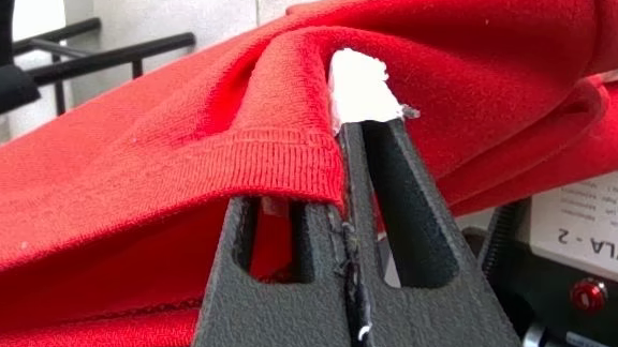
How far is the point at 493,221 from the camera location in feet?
2.184

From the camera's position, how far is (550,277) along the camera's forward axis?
65.1 centimetres

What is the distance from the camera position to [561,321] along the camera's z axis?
0.660 metres

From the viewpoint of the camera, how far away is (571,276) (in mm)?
635

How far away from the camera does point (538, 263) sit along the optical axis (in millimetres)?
655

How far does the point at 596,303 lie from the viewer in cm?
62.6

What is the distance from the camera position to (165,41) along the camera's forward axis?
135.9 centimetres

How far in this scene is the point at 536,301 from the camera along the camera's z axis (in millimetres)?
672
